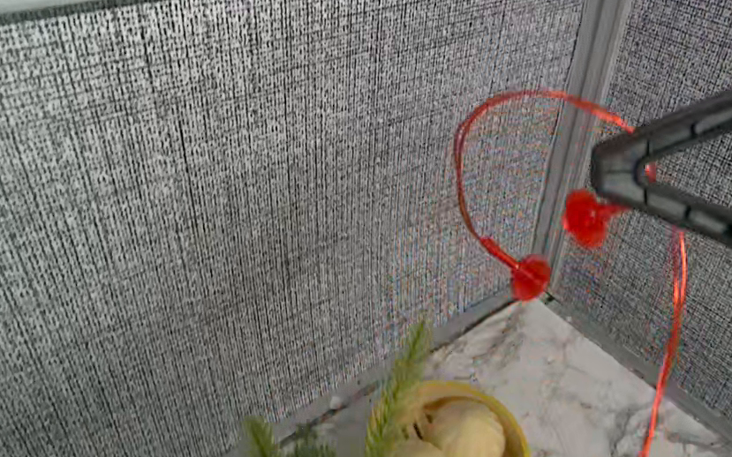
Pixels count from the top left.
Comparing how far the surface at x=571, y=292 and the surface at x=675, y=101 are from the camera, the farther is the surface at x=571, y=292.
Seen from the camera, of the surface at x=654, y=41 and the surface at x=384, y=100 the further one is the surface at x=654, y=41.
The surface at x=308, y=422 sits 68 centimetres from the camera.
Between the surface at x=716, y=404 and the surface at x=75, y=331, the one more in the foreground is the surface at x=75, y=331.
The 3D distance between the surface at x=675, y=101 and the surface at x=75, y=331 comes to 64 centimetres.
